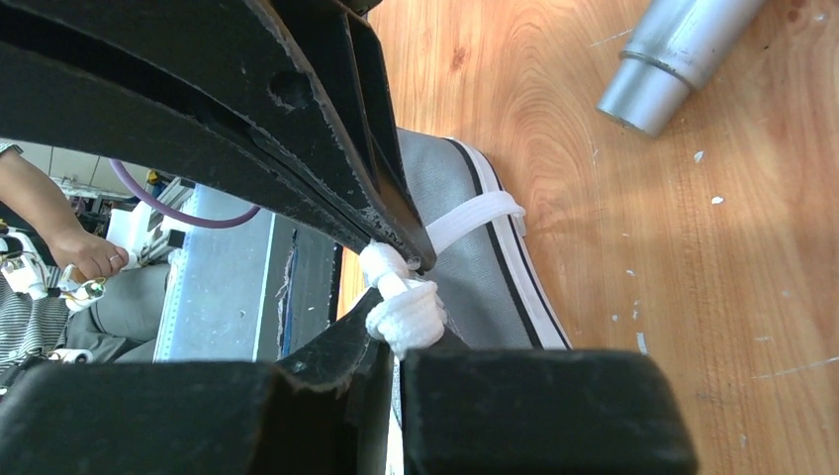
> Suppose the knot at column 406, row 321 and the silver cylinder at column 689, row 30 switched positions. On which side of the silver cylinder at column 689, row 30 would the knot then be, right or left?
Right.
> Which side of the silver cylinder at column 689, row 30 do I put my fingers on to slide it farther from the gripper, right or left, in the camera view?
Left.
